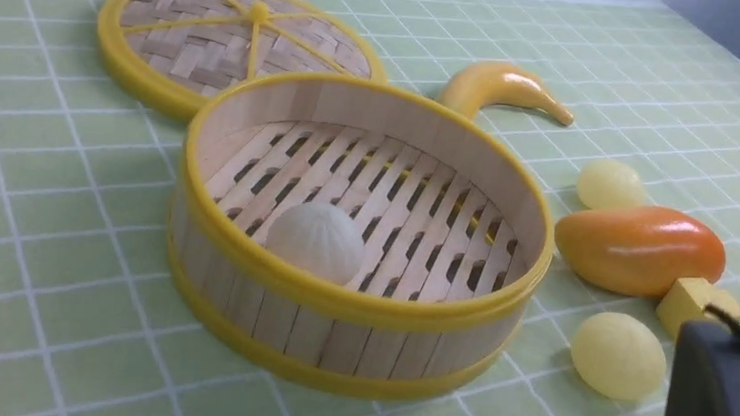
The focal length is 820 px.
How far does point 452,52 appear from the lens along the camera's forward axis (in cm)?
81.6

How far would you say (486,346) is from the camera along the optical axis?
43.2 cm

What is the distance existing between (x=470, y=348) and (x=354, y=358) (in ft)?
0.204

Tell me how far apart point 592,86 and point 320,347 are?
0.559 meters

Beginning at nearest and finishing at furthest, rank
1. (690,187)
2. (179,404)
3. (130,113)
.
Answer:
(179,404) < (130,113) < (690,187)

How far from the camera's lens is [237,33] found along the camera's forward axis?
61.8cm

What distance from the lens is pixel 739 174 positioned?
0.785 m

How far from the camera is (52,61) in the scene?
22.81 inches

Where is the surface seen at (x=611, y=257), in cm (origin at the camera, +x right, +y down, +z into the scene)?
(15.5, 3.2, 52.5)

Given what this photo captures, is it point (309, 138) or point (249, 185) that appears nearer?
point (249, 185)

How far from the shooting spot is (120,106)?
1.836 ft

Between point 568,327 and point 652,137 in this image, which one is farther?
point 652,137

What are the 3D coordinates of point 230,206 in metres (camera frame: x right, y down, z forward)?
(-0.078, -0.001, 0.462)

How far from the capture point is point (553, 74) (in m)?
0.848

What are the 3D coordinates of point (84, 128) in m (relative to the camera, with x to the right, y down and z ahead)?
(-0.180, -0.050, 0.528)

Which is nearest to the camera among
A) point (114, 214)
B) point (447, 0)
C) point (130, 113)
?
point (114, 214)

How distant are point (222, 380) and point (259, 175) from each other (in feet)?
0.451

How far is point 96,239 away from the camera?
17.84 inches

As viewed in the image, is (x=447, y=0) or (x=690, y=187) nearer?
(x=690, y=187)

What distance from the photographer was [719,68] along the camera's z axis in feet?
3.411

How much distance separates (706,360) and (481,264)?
39.0 cm

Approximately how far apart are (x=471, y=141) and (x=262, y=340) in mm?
212

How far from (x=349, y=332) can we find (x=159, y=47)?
299 mm
